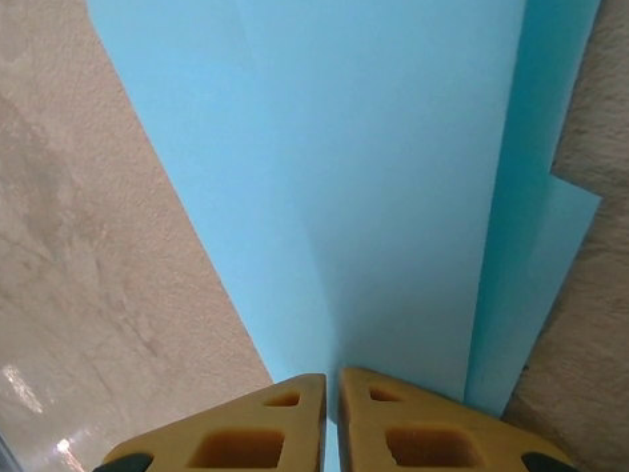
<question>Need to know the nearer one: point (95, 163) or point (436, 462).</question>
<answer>point (436, 462)</answer>
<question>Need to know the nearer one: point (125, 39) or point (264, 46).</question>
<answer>point (264, 46)</answer>
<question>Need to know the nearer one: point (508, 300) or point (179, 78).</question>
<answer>point (508, 300)</answer>
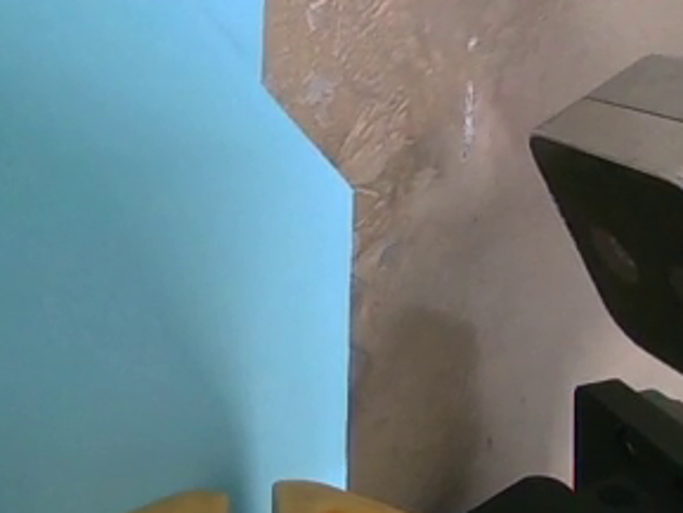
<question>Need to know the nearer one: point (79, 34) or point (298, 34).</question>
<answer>point (79, 34)</answer>
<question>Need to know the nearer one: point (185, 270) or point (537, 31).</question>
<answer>point (185, 270)</answer>
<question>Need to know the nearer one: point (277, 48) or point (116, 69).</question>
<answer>point (116, 69)</answer>
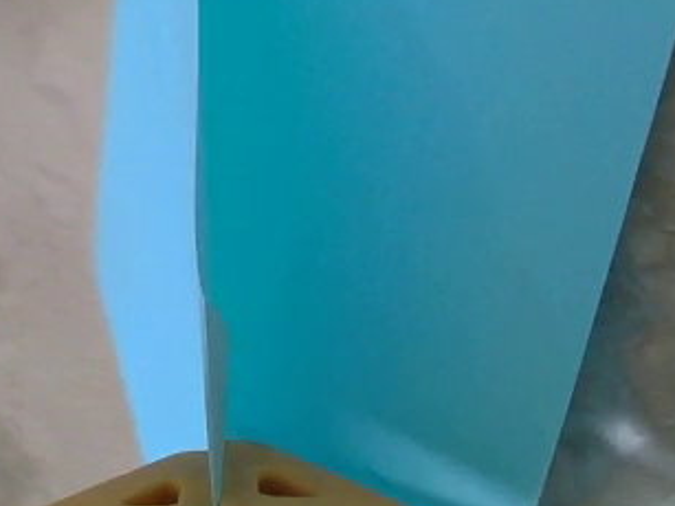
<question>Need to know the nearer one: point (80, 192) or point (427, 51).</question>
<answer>point (427, 51)</answer>
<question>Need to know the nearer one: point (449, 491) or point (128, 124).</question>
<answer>point (449, 491)</answer>
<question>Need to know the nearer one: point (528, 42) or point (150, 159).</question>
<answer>point (528, 42)</answer>
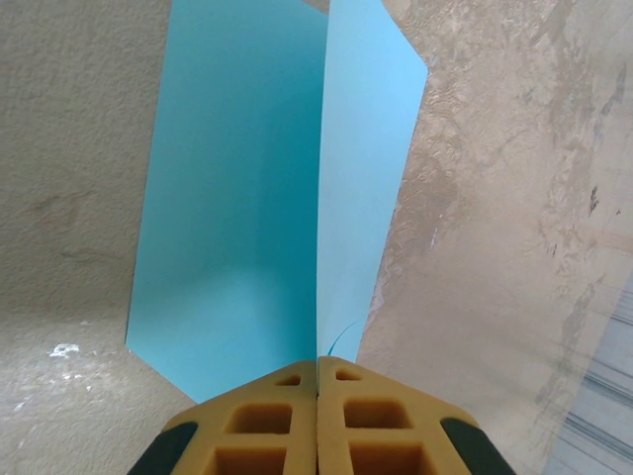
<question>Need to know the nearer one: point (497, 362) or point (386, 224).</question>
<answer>point (386, 224)</answer>
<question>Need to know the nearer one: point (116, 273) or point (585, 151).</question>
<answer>point (116, 273)</answer>
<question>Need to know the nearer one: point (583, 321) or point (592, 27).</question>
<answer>point (592, 27)</answer>
